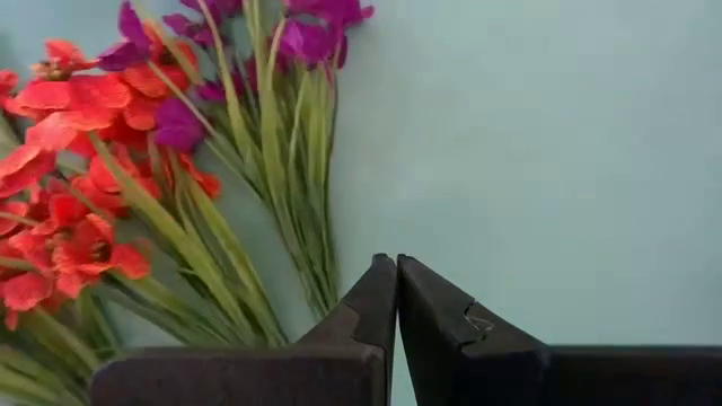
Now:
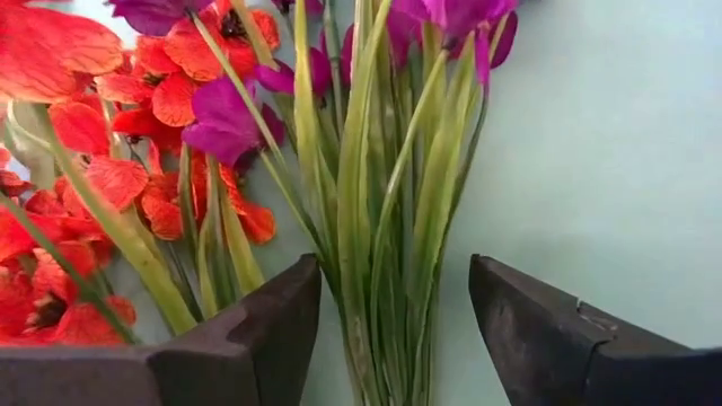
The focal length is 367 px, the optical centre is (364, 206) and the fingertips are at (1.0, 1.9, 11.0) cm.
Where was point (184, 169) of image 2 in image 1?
[157, 157]
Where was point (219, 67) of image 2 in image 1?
[167, 88]
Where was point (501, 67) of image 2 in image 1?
[343, 67]
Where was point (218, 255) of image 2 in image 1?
[190, 209]
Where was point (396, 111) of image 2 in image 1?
[286, 102]
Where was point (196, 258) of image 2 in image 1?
[177, 212]
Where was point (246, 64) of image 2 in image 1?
[182, 82]
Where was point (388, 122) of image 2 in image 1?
[283, 109]
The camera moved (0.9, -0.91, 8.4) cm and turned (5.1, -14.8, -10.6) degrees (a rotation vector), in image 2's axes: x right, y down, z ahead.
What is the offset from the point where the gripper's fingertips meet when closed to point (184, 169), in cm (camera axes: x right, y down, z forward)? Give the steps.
Match in image 1: (157, 157)
Lens distortion: small
Without the rotation = (157, 157) rotated by (-5.1, 14.8, 10.6) degrees = (277, 168)
Disparity in x = 277 − 184 = 93 px
Pixels from centre = 277 − 364 = -87 px
Depth = (focal length × move right − pixels from centre × move ahead) / disparity = (367 × 0.9 − (-87) × 8.4) / 93 = (330.3 − (-730.8)) / 93 = 1061.1 / 93 = 11.4 cm
Right of the camera = (x − centre x) × depth / focal length = (184 − 364) × 11.4 / 367 = -5.6 cm
Down from the camera = (y − centre y) × depth / focal length = (169 − 206) × 11.4 / 367 = -1.1 cm
Offset = (right, down, depth) − fingertips = (-5.6, -1.1, 11.4) − (1.0, 1.9, 11.0) = (-6.6, -3.0, 0.4) cm
Between the fingers? no
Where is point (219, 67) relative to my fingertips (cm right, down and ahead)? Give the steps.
Match in image 1: (167, 88)
Lens distortion: small
Without the rotation = (167, 88) rotated by (-5.1, 14.8, 10.6) degrees = (298, 110)
Disparity in x = 298 − 219 = 79 px
Pixels from centre = 298 − 364 = -66 px
Depth = (focal length × move right − pixels from centre × move ahead) / disparity = (367 × 0.9 − (-66) × 8.4) / 79 = (330.3 − (-554.4)) / 79 = 884.7 / 79 = 11.2 cm
Right of the camera = (x − centre x) × depth / focal length = (219 − 364) × 11.2 / 367 = -4.4 cm
Down from the camera = (y − centre y) × depth / focal length = (67 − 206) × 11.2 / 367 = -4.2 cm
Offset = (right, down, depth) − fingertips = (-4.4, -4.2, 11.2) − (1.0, 1.9, 11.0) = (-5.4, -6.1, 0.2) cm
Between the fingers? no
